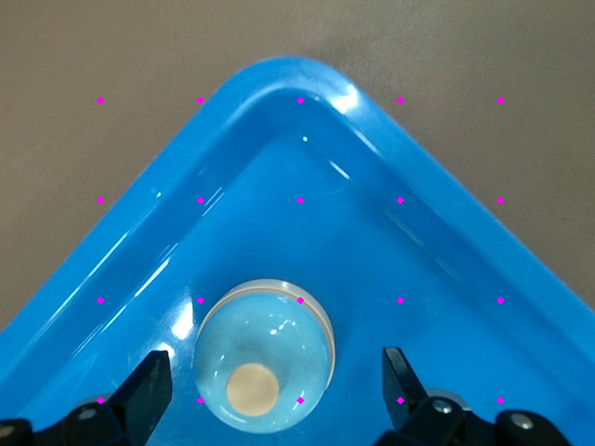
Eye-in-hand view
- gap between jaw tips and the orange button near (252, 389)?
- 3.2 cm
